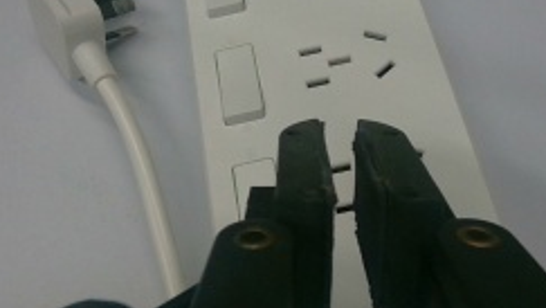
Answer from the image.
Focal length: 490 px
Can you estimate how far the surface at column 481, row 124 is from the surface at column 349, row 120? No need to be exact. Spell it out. six centimetres
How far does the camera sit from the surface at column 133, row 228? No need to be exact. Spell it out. eighteen centimetres
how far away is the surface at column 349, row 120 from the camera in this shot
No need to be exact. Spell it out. sixteen centimetres
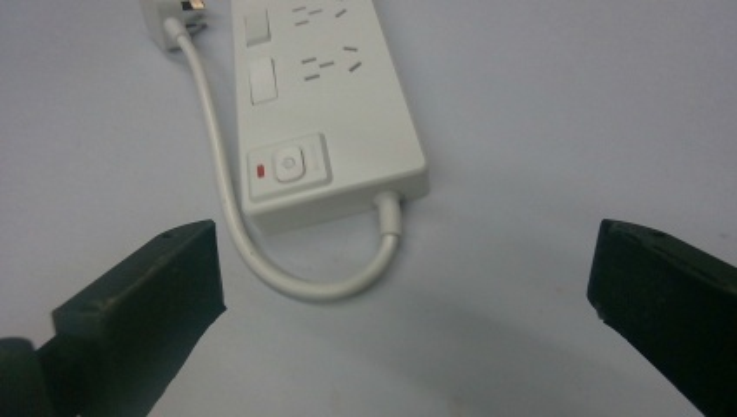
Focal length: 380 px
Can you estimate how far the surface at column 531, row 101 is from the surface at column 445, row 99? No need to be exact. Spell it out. four centimetres
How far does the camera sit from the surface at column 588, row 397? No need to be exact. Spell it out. fourteen centimetres
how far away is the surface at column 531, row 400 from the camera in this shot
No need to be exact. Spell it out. fourteen centimetres
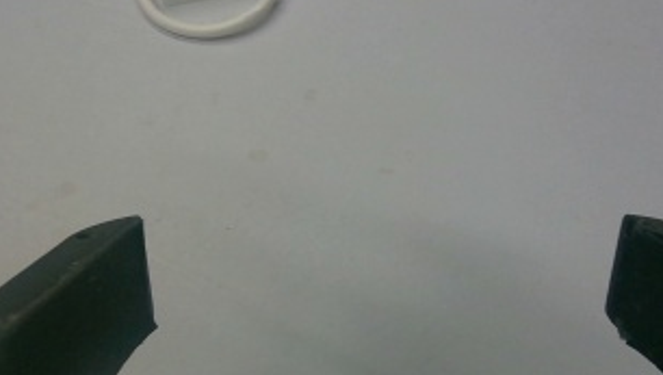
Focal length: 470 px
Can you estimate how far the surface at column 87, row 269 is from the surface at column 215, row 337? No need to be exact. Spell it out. eleven centimetres
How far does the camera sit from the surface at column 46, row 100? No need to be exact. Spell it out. twenty-four centimetres
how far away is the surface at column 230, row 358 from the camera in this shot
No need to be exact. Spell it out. seventeen centimetres
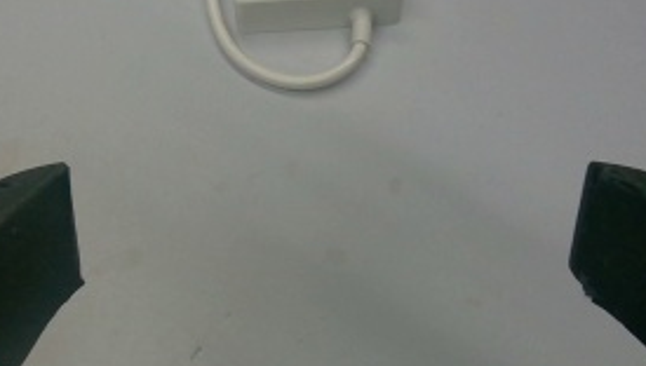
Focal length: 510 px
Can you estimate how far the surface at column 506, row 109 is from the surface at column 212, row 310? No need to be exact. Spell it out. seventeen centimetres
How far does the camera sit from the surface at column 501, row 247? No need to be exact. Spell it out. twenty-three centimetres
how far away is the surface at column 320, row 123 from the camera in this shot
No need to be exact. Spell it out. twenty-five centimetres
